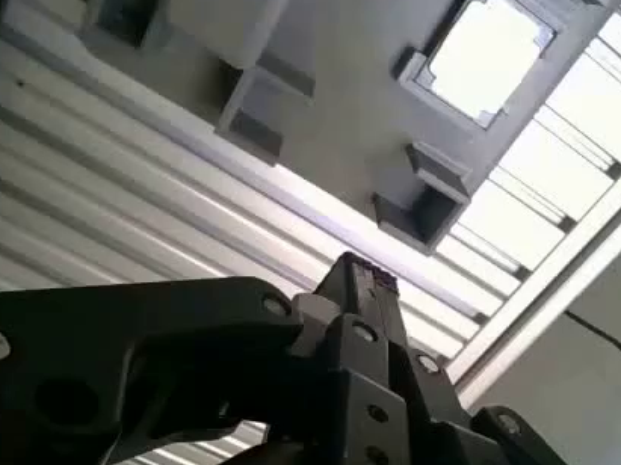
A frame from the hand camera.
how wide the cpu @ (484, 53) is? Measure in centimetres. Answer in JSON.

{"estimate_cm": 4.2}

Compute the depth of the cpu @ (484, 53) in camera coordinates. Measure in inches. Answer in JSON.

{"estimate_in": 11.2}

